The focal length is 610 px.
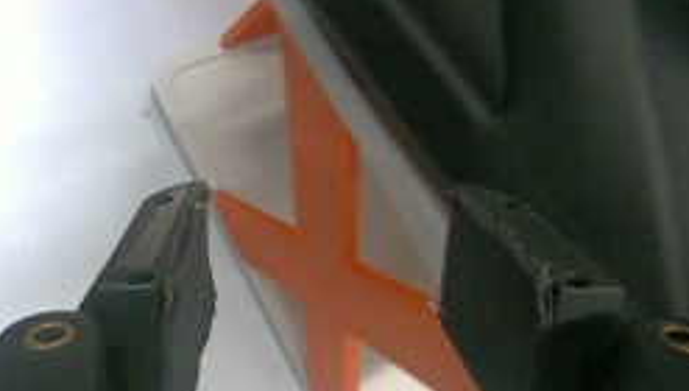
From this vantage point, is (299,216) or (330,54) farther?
(299,216)

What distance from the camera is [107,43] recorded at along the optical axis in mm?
335

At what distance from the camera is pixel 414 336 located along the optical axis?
0.194 metres

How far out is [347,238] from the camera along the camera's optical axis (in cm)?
20.8

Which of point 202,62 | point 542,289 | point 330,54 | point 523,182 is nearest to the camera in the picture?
point 542,289

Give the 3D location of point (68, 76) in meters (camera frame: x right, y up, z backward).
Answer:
(-0.152, 0.065, -0.319)

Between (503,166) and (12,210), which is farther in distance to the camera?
(12,210)

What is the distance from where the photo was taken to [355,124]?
16.1 cm

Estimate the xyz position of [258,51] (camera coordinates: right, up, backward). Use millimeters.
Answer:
(-52, 84, -355)

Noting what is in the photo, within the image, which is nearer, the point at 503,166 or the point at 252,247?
the point at 503,166

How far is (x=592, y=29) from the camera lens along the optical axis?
109 mm

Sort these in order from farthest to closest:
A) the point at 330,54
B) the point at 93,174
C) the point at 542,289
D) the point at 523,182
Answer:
the point at 93,174, the point at 330,54, the point at 523,182, the point at 542,289

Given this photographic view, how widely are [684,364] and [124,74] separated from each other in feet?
1.050

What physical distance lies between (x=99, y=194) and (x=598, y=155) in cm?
25.5

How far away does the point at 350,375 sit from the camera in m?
0.249

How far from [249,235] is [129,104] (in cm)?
11.1

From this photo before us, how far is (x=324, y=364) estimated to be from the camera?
259 mm

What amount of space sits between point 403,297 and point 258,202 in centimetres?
14.5

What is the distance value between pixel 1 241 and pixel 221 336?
11.7 centimetres

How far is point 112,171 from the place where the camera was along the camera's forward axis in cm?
30.8

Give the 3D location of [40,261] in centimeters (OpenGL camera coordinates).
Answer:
(-14.8, -3.2, -27.8)

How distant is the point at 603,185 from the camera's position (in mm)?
110

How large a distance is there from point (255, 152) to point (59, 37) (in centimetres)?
12.8
